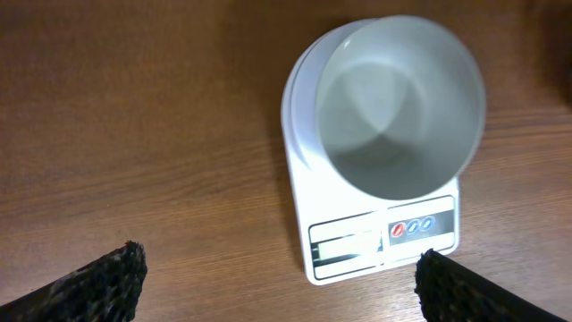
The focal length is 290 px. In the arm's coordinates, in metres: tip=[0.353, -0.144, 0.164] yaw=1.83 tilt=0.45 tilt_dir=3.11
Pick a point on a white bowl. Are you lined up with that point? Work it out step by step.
White bowl: at (357, 89)
Spot straight below the gripper: (259, 192)
Offset right in the image ≈ 0.074 m
Offset up in the image ≈ 0.086 m
Image right, in the arm's axes = (cos(yaw), sin(yaw)) = (cos(1.83), sin(1.83)) = (-0.256, 0.967)
Image up, in the arm's axes = (-sin(yaw), cos(yaw)) = (-0.967, -0.256)
Move = offset right × image right + offset up × image up = 0.074 × (-0.256, 0.967) + 0.086 × (-0.967, -0.256) = (-0.102, 0.050) m
New position = tip + move = (0.353, -0.144) + (-0.102, 0.050) = (0.251, -0.094) m
Distance to move = √((-0.102)² + 0.050²) = 0.114 m
Lined up (within 0.02 m)? 0.114 ≥ 0.02, so no
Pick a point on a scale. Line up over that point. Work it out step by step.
Scale: at (375, 246)
Spot straight below the gripper: (259, 192)
Offset right in the image ≈ 0.106 m
Offset up in the image ≈ -0.050 m
Image right, in the arm's axes = (cos(yaw), sin(yaw)) = (cos(1.83), sin(1.83)) = (-0.256, 0.967)
Image up, in the arm's axes = (-sin(yaw), cos(yaw)) = (-0.967, -0.256)
Move = offset right × image right + offset up × image up = 0.106 × (-0.256, 0.967) + (-0.050) × (-0.967, -0.256) = (0.021, 0.115) m
New position = tip + move = (0.353, -0.144) + (0.021, 0.115) = (0.374, -0.029) m
Distance to move = √(0.021² + 0.115²) = 0.117 m
Lined up to begin with (within 0.02 m)? 0.117 ≥ 0.02, so no
